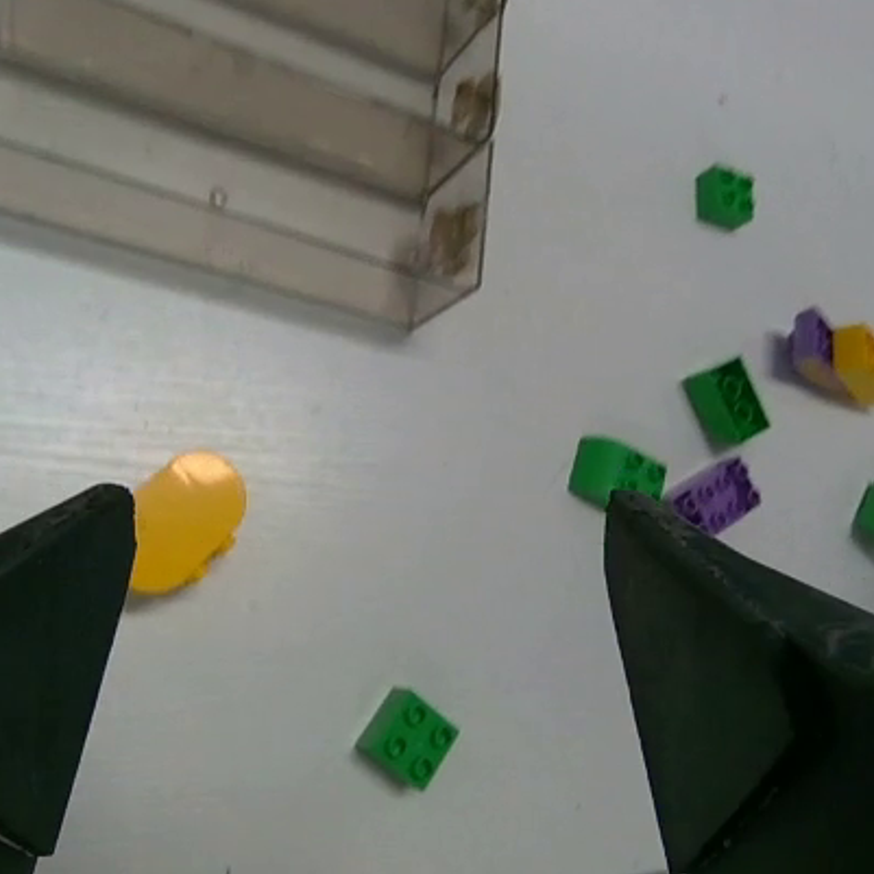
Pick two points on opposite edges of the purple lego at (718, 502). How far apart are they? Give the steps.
True size ≈ 3.3 cm
Edges: (701, 474), (731, 522)
Size in the image = √((731 − 701)² + (522 − 474)²) = 57 px
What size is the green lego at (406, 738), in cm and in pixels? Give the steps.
True size ≈ 3.6 cm
Edges: (375, 717), (442, 762)
Size in the image = √((442 − 375)² + (762 − 717)²) = 81 px
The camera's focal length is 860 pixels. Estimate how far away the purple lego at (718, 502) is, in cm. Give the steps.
Depth = focal length × true size / size in the image = 860 × 3.3 / 57 = 49.8 cm
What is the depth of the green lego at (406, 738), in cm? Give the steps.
Depth = focal length × true size / size in the image = 860 × 3.6 / 81 = 38.2 cm
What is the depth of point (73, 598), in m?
0.123
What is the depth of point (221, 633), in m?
0.371
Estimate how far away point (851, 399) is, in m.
0.587
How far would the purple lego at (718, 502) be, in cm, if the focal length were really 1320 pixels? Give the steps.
Depth = focal length × true size / size in the image = 1320 × 3.3 / 57 = 76.4 cm
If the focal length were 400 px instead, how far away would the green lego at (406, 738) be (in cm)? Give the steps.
Depth = focal length × true size / size in the image = 400 × 3.6 / 81 = 17.8 cm
